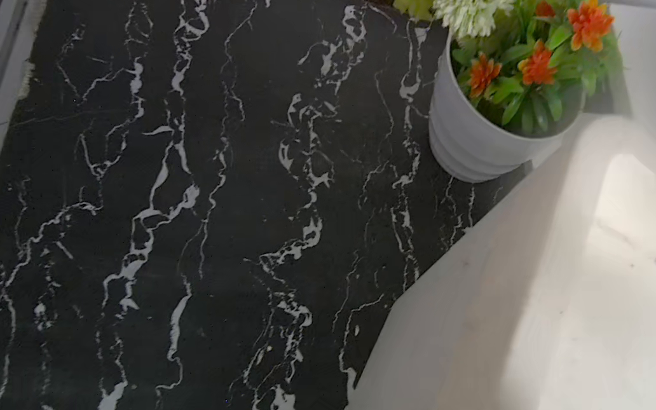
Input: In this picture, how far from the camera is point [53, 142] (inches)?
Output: 16.4 inches
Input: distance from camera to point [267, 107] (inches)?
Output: 17.5 inches
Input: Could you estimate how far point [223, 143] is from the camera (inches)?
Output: 16.8 inches
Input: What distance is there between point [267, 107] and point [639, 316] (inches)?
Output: 14.5 inches
